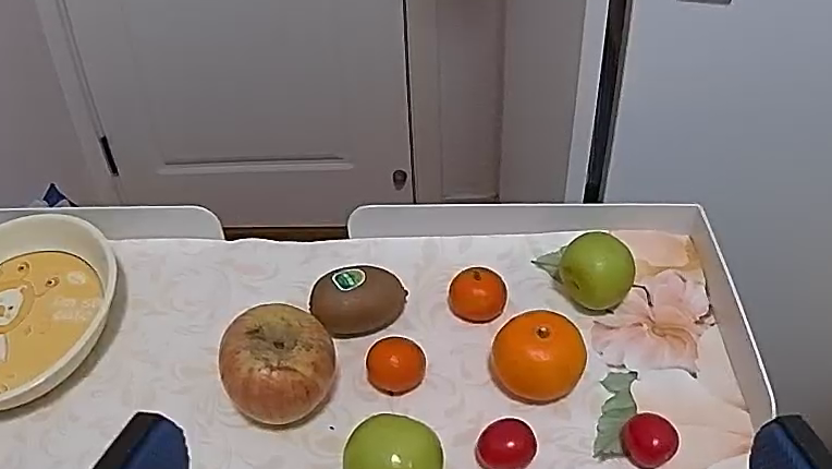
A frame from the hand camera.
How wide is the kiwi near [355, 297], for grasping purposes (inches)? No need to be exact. 2
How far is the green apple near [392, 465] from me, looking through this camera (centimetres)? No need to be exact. 33
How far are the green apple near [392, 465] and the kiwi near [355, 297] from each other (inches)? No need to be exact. 5
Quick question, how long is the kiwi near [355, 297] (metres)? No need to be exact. 0.06
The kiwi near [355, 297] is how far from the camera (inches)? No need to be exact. 17
